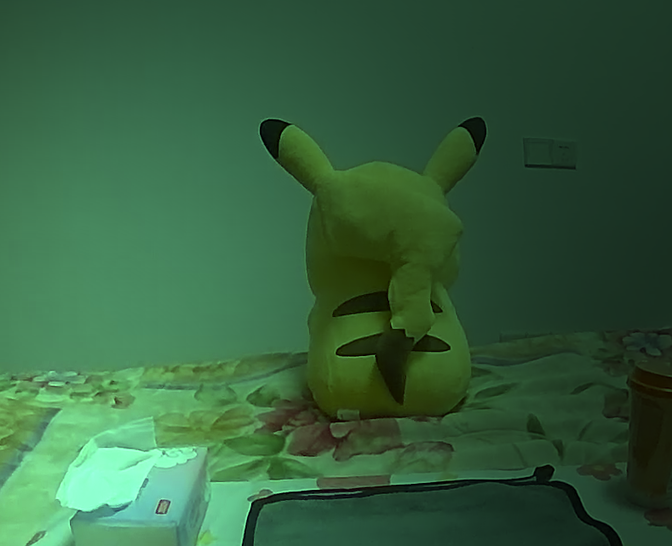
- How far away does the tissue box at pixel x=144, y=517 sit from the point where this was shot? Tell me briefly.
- 44.7 cm, roughly.
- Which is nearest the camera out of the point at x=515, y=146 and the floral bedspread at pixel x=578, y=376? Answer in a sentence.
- The floral bedspread at pixel x=578, y=376 is nearer the lens.
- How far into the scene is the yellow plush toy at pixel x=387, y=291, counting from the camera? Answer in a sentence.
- It's about 86.4 cm away.
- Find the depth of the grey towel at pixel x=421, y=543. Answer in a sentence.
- It's 47.4 cm away.
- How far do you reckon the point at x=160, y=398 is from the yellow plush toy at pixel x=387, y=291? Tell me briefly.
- Close to 41.3 cm.
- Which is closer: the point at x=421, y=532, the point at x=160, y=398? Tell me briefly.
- Closer: the point at x=421, y=532
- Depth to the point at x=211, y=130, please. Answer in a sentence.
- Its depth is about 182.3 cm.
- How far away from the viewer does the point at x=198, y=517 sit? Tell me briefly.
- About 52.5 cm from the camera.
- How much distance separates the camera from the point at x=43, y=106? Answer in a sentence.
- I'd say 177.1 cm.
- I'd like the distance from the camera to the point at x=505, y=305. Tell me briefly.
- 194.5 cm from the camera.
